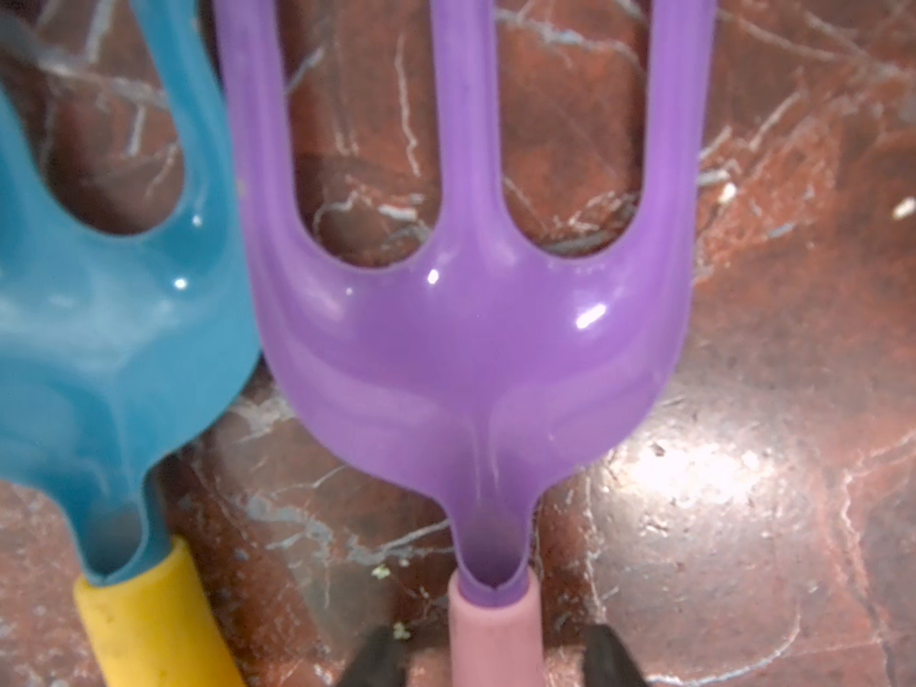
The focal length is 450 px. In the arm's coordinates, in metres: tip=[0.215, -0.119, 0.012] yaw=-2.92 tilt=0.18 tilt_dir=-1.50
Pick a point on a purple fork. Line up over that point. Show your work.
Purple fork: at (462, 359)
Going straight down, the gripper lands at: (491, 648)
Gap right in the picture ≈ -0.004 m
Gap up in the picture ≈ 0.060 m
Picture right, in the arm's axes = (cos(yaw), sin(yaw)) = (cos(-2.92), sin(-2.92)) = (-0.976, -0.220)
Picture up, in the arm's axes = (-sin(yaw), cos(yaw)) = (0.220, -0.976)
Move = gap right · picture right + gap up · picture up = -0.004 · (-0.976, -0.220) + 0.060 · (0.220, -0.976) = (0.017, -0.058) m
Target = tip + move = (0.215, -0.119) + (0.017, -0.058) = (0.232, -0.177) m
Length of the move = √(0.017² + (-0.058)²) = 0.060 m
Lined up already (within 0.02 m)? 0.060 ≥ 0.02, so no
